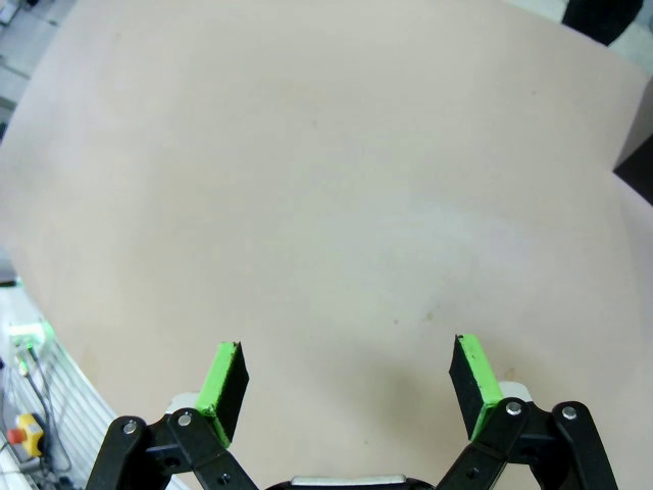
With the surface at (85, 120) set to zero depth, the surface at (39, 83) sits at 9.4 centimetres.
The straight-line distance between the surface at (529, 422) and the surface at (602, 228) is 23.4 centimetres.
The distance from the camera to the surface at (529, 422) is 8.4 centimetres.
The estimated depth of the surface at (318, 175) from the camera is 31.8 centimetres.
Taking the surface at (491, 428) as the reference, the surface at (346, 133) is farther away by 23.2 centimetres.
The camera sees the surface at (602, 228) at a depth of 23.7 centimetres.
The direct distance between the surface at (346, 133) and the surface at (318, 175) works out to 4.5 centimetres.
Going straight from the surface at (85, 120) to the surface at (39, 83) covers 29.8 centimetres.
